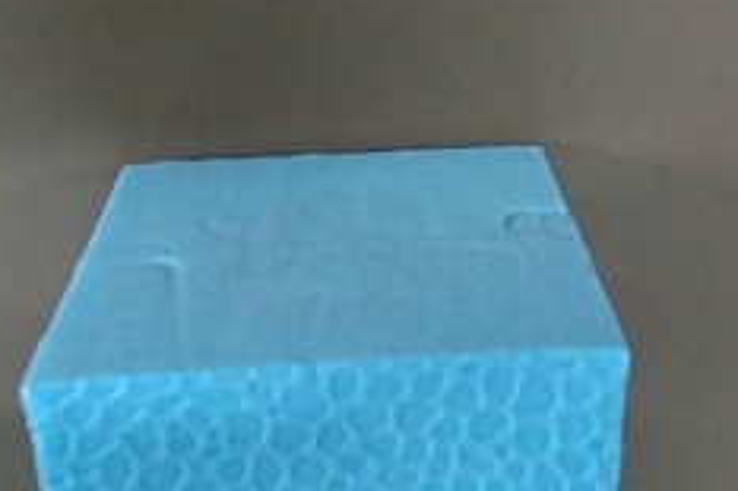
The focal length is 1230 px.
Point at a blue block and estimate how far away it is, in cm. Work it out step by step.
Location: (324, 381)
Endpoints: (42, 486), (616, 486)
Apparent span = 616 − 42 = 574 px
Actual span ≈ 5.8 cm
Distance from the camera = focal length × actual span / apparent span = 1230 × 5.8 / 574 = 12.4 cm
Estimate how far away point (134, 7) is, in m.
0.16
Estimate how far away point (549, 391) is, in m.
0.12
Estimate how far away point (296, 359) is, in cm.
12.1
